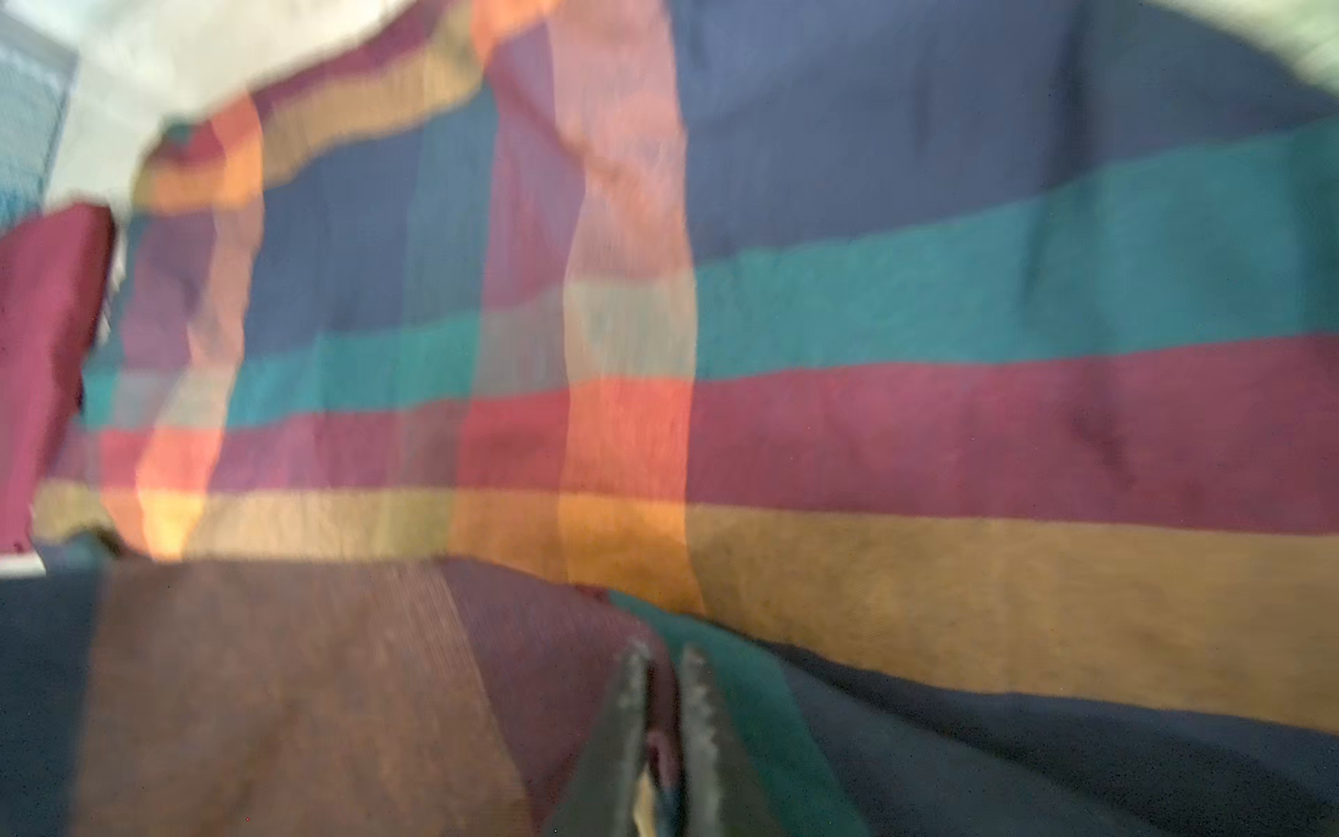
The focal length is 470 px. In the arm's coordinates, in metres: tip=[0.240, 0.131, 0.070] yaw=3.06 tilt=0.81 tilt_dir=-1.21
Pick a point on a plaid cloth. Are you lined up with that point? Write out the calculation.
Plaid cloth: pixel (825, 323)
Spot straight below the gripper: (666, 676)
Offset right in the picture ~ 0.036 m
Offset up in the picture ~ 0.077 m
Picture right, in the arm's axes = (cos(yaw), sin(yaw)) = (cos(3.06), sin(3.06)) = (-0.997, 0.082)
Picture up, in the arm's axes = (-sin(yaw), cos(yaw)) = (-0.082, -0.997)
Move = offset right * picture right + offset up * picture up = 0.036 * (-0.997, 0.082) + 0.077 * (-0.082, -0.997) = (-0.042, -0.074) m
Target = tip + move = (0.240, 0.131) + (-0.042, -0.074) = (0.198, 0.057) m
Length of the move = sqrt((-0.042)**2 + (-0.074)**2) = 0.085 m
Lined up (within 0.02 m)? 0.085 >= 0.02, so no
